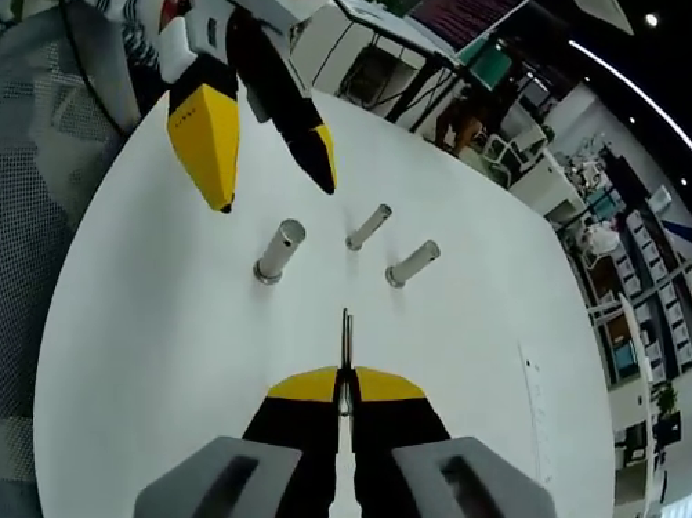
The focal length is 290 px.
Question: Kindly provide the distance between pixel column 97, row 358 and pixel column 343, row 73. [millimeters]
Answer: 1990 millimeters

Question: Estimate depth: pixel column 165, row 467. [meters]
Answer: 0.128 meters

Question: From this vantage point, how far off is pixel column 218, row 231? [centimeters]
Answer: 24.1 centimeters

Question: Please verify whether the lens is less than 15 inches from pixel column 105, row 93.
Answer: Yep

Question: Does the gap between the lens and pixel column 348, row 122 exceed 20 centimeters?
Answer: Yep

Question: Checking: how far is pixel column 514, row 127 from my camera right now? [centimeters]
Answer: 251.9 centimeters

